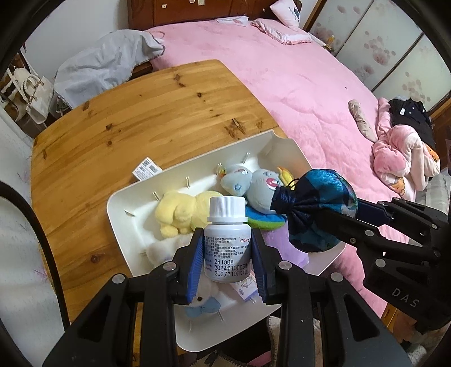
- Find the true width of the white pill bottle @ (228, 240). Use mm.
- 30 mm
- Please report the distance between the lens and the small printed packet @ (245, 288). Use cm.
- 23.3 cm
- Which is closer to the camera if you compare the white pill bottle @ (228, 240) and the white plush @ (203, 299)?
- the white pill bottle
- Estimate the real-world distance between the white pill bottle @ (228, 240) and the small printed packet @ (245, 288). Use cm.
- 18.3 cm
